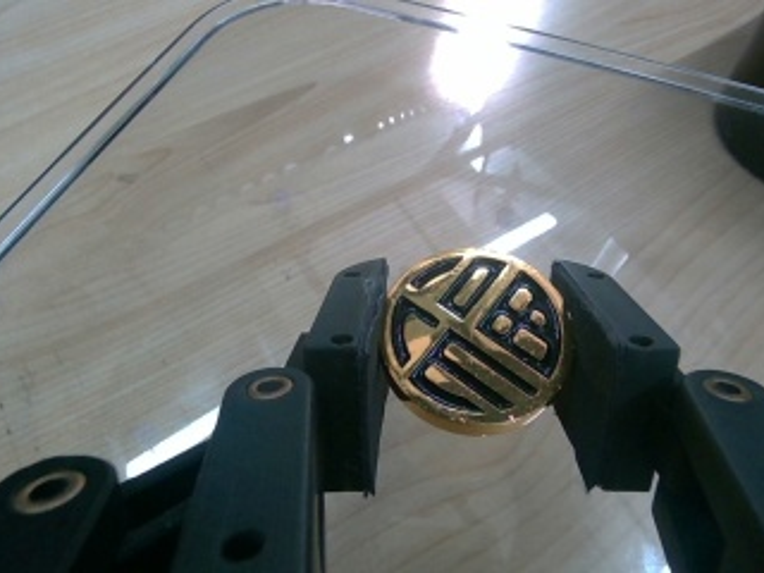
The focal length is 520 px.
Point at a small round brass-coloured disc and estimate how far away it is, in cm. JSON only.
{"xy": [473, 352], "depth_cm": 9.3}
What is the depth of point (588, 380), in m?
0.085
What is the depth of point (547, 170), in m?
0.210
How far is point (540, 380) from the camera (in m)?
0.089
